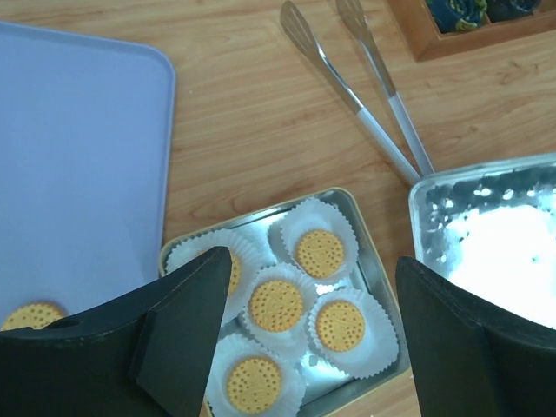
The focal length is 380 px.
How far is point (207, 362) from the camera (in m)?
0.122
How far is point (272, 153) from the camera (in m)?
0.403
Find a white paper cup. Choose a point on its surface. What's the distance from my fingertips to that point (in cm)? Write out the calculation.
Where the fingertips would meet: at (311, 259), depth ≈ 14.9 cm
White paper cup: at (369, 358), depth ≈ 35.9 cm
Ahead = object depth - fingertip depth = 35.9 - 14.9 = 21.0 cm
Right of the fingertips ≈ 5.5 cm
Down from the fingertips ≈ 12.2 cm
Straight-line distance = √(ahead² + right² + down²) = √(21.0² + 5.5² + 12.2²) = 24.9 cm
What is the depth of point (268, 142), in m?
0.405
